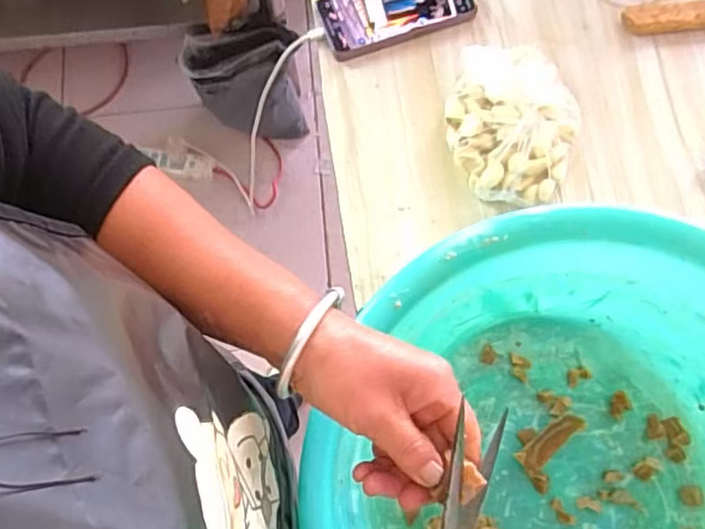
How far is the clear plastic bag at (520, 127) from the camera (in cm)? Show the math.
Endpoints: (511, 47), (511, 208)
Physical span ≈ 15.7 cm
Apparent span = 208 − 47 = 161 px
Focal length ≈ 640 px
Depth = focal length × physical span ÷ apparent span = 640 × 15.7 ÷ 161 = 62.4 cm
